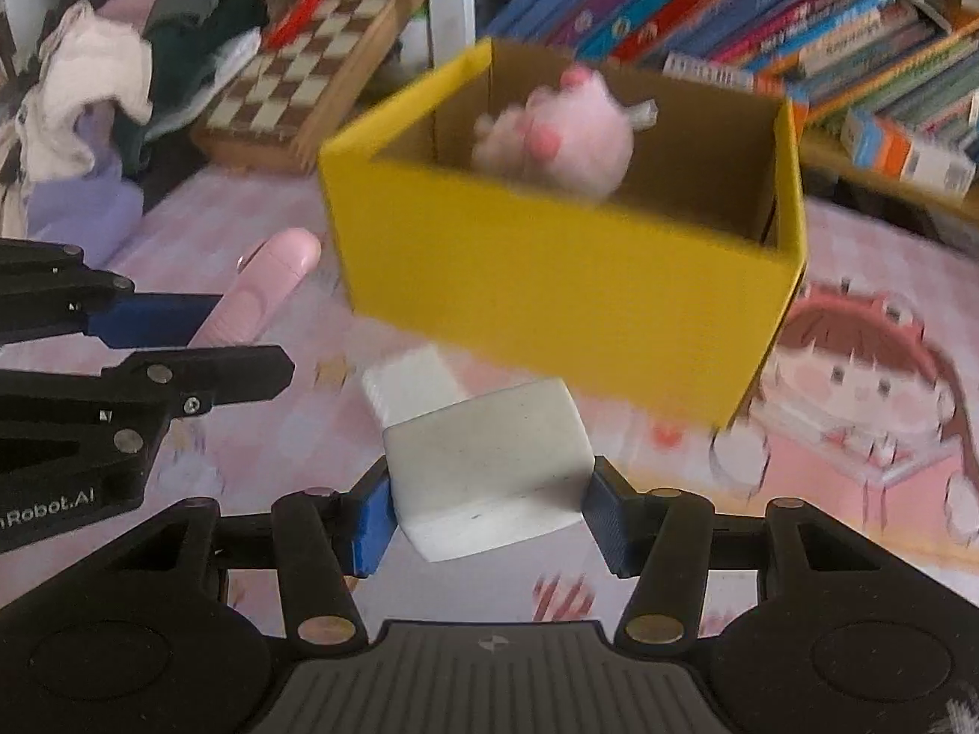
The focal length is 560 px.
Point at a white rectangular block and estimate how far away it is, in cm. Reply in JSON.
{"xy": [490, 470], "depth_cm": 12.3}
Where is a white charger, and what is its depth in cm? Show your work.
Position in the image: (412, 387)
Edge pixels: (367, 401), (450, 370)
Size in pixels = √((450 − 367)² + (401 − 370)²) = 89 px
Actual size ≈ 4.5 cm
Depth = focal length × actual size / size in pixels = 560 × 4.5 / 89 = 28.3 cm
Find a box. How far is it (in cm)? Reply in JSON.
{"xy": [569, 279], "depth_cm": 25.4}
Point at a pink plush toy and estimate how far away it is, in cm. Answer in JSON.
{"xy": [561, 133], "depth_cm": 30.3}
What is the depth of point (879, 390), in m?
0.297
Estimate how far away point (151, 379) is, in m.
0.122
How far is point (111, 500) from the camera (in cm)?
9.6
